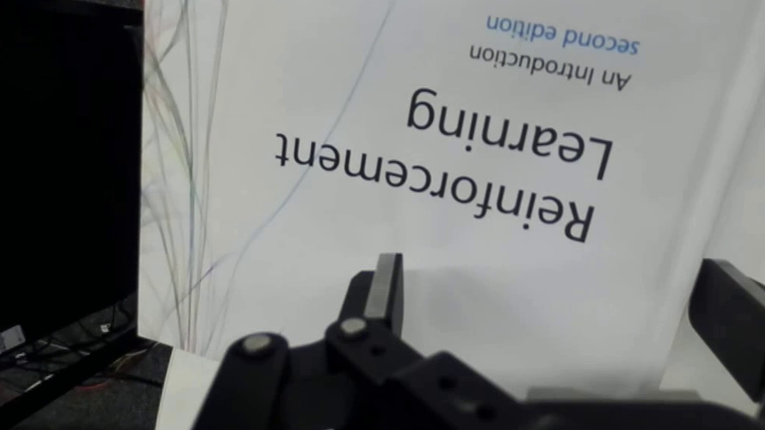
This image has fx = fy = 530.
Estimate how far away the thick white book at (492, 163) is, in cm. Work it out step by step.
Actual span: about 19.8 cm
Endpoints: (142, 163), (733, 163)
Apparent span = 733 - 142 = 591 px
Distance = focal length * actual span / apparent span = 530 * 19.8 / 591 = 17.8 cm
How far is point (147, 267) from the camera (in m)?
0.209
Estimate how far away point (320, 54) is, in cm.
16.9
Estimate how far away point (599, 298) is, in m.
0.166
